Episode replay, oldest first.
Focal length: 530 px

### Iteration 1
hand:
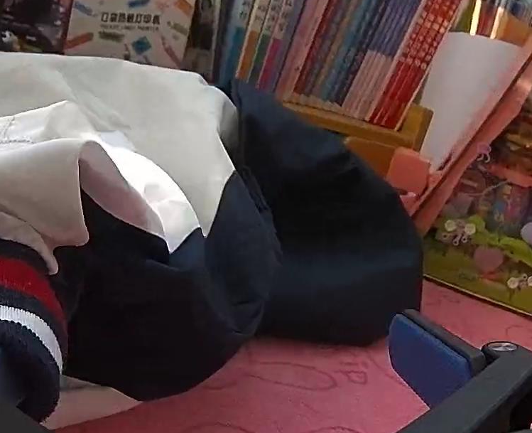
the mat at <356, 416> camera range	26 cm
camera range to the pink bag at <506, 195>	42 cm
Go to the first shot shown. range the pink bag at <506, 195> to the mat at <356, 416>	25 cm

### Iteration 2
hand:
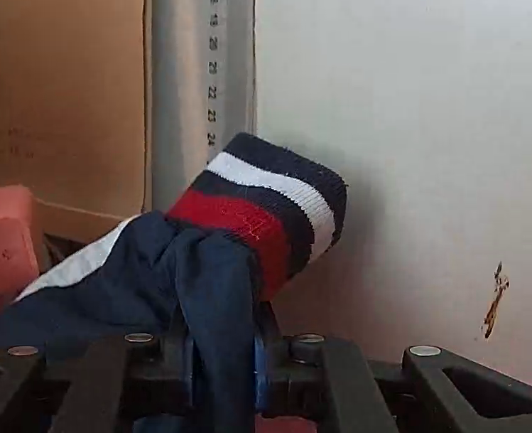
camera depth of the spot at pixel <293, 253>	17 cm

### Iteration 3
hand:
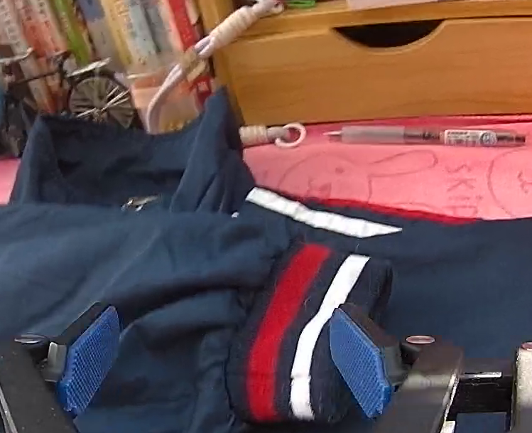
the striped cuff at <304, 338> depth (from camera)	20 cm
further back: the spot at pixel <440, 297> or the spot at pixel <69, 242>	The spot at pixel <69, 242>
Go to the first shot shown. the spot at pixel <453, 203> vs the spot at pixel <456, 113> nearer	The spot at pixel <453, 203>
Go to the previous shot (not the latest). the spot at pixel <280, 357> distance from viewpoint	10 cm

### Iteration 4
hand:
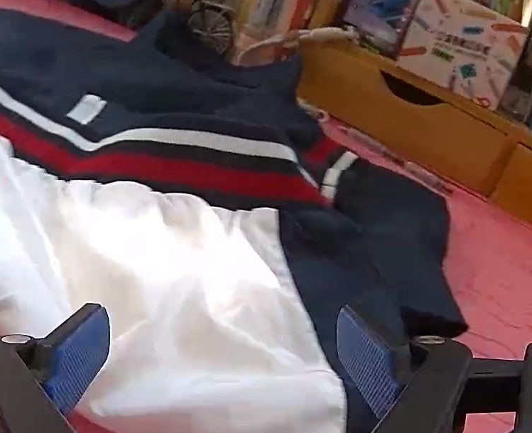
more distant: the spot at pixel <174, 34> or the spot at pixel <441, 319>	The spot at pixel <174, 34>
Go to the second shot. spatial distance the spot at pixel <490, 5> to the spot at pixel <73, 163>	19 cm

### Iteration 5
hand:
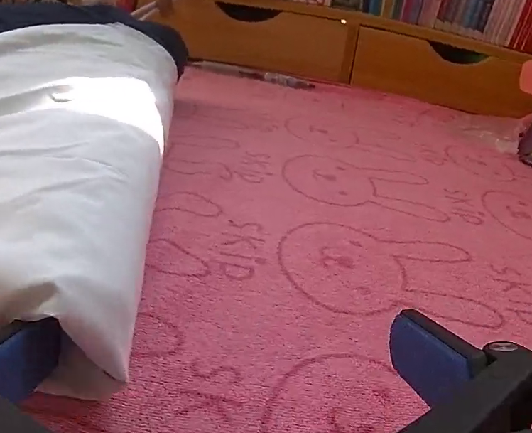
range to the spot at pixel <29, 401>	14 cm
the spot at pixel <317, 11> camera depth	55 cm
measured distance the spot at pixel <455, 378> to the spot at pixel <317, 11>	52 cm
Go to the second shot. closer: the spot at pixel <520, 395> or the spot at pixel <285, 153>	The spot at pixel <520, 395>
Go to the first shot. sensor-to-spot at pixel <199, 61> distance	53 cm
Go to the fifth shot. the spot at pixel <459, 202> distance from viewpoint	33 cm
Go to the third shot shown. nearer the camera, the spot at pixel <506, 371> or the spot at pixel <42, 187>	The spot at pixel <506, 371>
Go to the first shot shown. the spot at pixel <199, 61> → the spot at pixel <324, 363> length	36 cm
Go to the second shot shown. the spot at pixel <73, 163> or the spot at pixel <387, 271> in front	The spot at pixel <387, 271>
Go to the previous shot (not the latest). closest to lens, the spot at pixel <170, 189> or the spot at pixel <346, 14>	The spot at pixel <170, 189>
